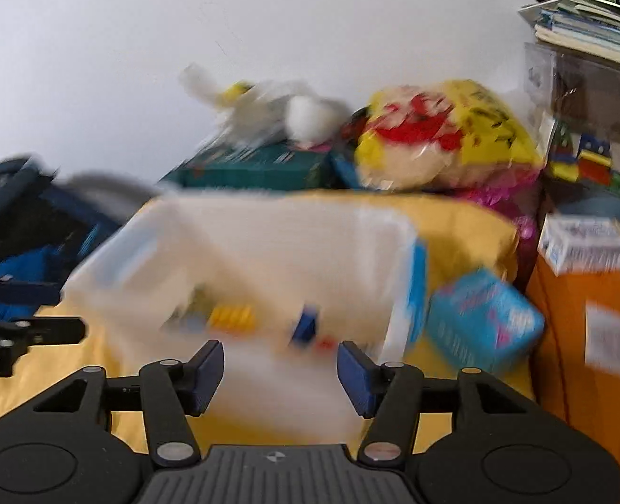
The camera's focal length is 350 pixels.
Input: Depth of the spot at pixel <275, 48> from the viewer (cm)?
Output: 62.0 cm.
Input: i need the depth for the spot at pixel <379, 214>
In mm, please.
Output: 310 mm.
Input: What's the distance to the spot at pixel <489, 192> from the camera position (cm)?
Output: 43.5 cm.
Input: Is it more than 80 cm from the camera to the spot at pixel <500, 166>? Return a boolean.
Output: False
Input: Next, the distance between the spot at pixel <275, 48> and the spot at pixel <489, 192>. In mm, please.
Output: 484 mm.
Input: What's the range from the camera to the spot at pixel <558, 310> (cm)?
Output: 29.3 cm.
